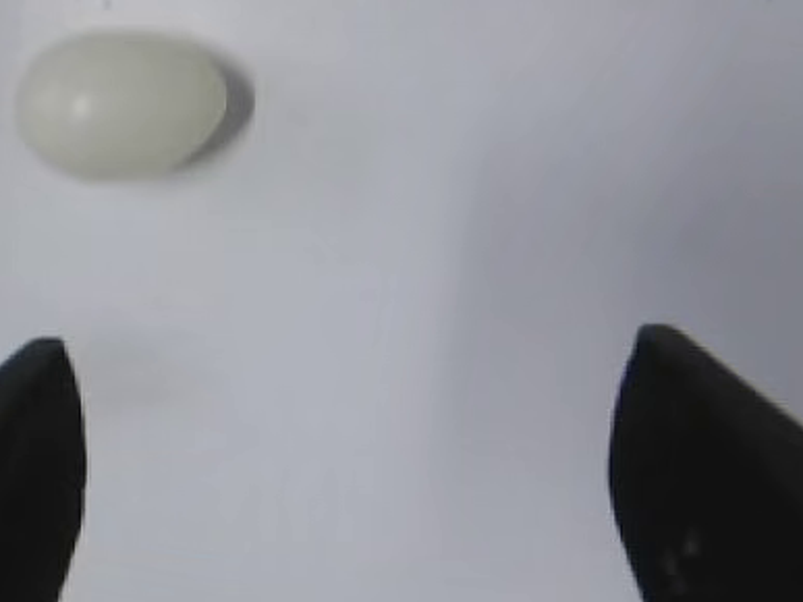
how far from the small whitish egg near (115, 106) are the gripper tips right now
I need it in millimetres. about 170mm
